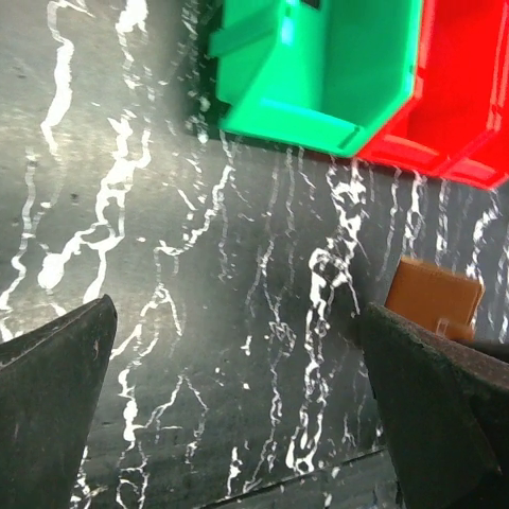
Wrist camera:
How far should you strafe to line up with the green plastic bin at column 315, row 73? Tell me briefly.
About 6.0cm right.
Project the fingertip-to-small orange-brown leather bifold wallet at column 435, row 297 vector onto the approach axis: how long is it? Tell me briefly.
13.2cm from the fingertips.
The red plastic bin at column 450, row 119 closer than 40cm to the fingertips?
yes
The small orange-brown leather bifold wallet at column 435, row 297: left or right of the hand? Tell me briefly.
Going by the photo, right.
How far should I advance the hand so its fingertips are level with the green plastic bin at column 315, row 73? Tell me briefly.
About 24.6cm along the axis.
